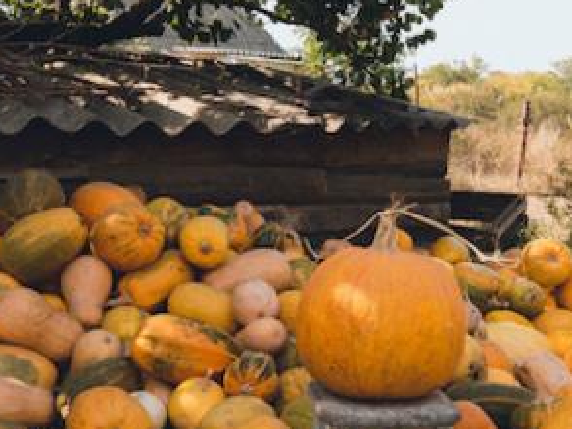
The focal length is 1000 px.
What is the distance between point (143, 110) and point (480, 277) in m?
2.60

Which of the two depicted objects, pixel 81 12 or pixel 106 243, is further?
pixel 81 12

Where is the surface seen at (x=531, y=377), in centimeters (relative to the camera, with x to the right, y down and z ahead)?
(136, 90, 562)

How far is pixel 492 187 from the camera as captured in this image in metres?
18.9

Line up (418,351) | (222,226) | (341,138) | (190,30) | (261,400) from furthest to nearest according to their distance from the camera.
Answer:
(190,30) → (341,138) → (222,226) → (261,400) → (418,351)

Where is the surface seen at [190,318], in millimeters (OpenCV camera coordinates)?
(-518, 566, 5450)

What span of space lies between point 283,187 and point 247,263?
6.35 feet

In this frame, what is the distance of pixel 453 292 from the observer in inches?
157

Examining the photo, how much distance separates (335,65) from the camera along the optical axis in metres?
11.1

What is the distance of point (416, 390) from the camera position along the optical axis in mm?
3962

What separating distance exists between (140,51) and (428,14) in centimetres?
305

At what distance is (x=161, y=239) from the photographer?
5650mm

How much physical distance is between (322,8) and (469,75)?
42849 mm

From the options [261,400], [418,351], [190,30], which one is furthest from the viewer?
[190,30]

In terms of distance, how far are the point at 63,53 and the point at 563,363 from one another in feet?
16.3

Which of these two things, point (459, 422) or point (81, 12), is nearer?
point (459, 422)

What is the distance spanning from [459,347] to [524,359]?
2022mm

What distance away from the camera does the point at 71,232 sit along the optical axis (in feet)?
18.2

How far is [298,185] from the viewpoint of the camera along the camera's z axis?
7.82m

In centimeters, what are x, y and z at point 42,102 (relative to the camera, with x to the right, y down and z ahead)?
(-163, -75, 668)

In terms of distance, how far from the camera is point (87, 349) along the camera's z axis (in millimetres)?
5180

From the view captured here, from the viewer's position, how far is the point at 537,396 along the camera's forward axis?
5.25 m

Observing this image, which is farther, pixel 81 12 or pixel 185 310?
pixel 81 12
